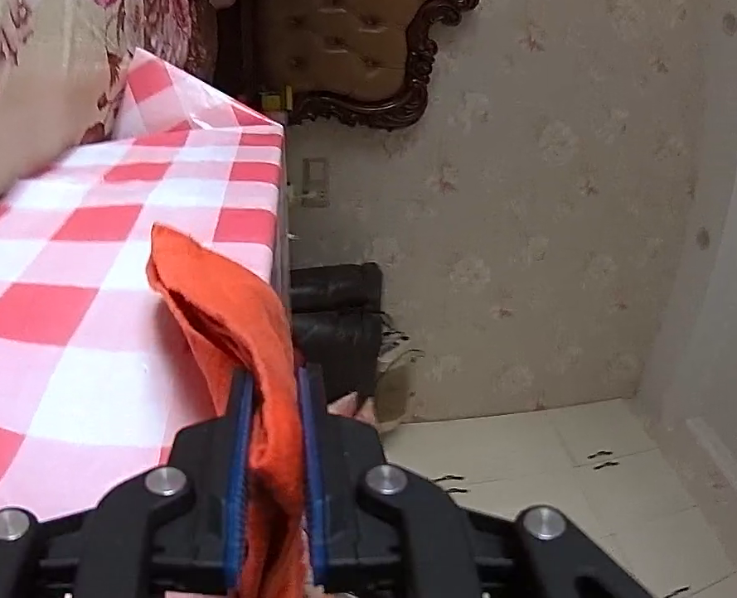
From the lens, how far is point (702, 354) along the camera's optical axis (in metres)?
2.01

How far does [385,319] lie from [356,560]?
1851mm

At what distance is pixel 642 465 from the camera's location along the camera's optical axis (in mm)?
2041

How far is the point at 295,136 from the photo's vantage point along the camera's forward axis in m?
1.64

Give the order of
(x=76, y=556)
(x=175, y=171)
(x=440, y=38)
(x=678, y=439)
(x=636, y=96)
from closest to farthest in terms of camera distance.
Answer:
(x=76, y=556), (x=175, y=171), (x=440, y=38), (x=636, y=96), (x=678, y=439)

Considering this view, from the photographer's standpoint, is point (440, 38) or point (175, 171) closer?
point (175, 171)

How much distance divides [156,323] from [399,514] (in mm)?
191

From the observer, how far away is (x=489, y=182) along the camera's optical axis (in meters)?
1.83

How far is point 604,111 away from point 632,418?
1.50 metres

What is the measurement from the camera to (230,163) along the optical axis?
444 millimetres

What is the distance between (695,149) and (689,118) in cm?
14.8

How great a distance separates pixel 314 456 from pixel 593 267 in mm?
2227

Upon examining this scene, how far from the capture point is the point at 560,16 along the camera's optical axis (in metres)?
1.58

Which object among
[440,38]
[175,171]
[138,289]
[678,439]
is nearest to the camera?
[138,289]

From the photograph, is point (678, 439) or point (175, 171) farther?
point (678, 439)

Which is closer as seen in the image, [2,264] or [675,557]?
[2,264]

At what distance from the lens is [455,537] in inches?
2.74

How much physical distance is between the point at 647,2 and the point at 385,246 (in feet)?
4.85

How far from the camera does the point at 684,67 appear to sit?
5.635 feet

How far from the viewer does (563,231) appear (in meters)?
1.98

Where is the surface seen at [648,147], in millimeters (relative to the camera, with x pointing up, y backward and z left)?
(596, -1861, -1202)

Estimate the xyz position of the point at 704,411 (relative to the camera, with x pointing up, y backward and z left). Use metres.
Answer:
(-0.544, -1.997, -1.596)

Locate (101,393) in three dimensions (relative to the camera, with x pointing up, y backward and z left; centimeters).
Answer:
(-4.0, -18.6, 10.6)
